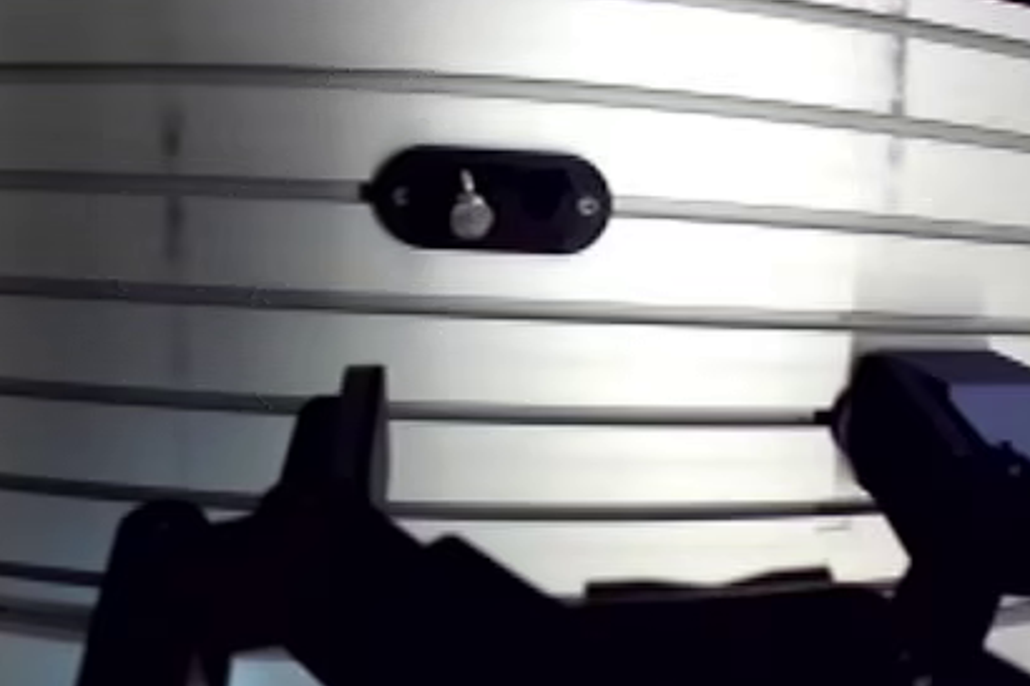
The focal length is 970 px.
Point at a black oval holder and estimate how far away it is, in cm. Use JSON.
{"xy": [493, 199], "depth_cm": 42.0}
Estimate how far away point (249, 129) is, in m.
0.418
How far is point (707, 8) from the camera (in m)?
0.423
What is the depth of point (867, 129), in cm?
44.0
